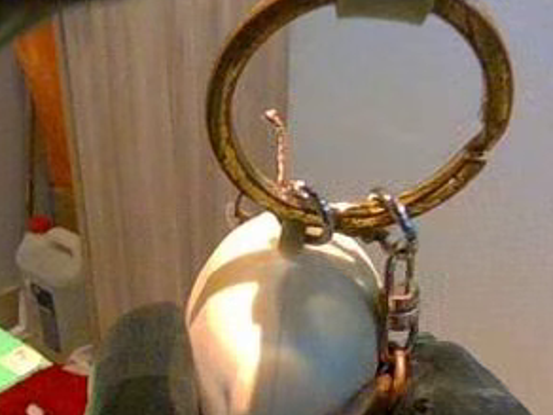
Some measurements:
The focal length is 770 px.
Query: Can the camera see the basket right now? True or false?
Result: False.
Query: Point to the white fob.
Result: x=271, y=273
